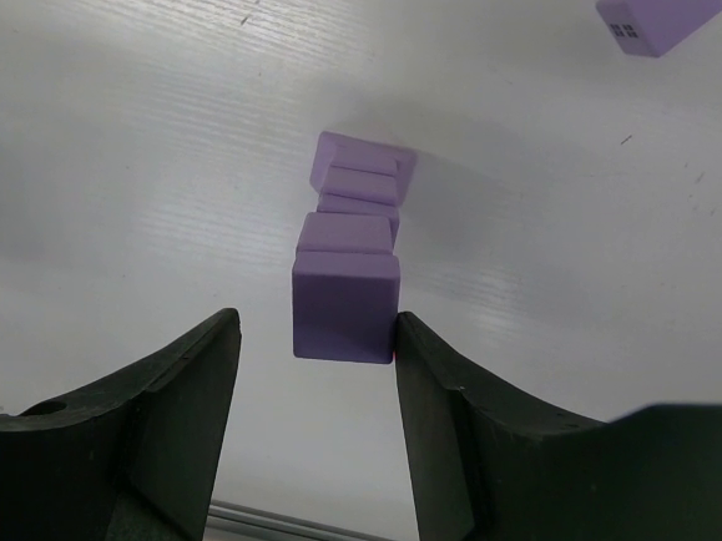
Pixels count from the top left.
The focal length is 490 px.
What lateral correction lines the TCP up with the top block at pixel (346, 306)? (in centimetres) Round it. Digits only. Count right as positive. 1
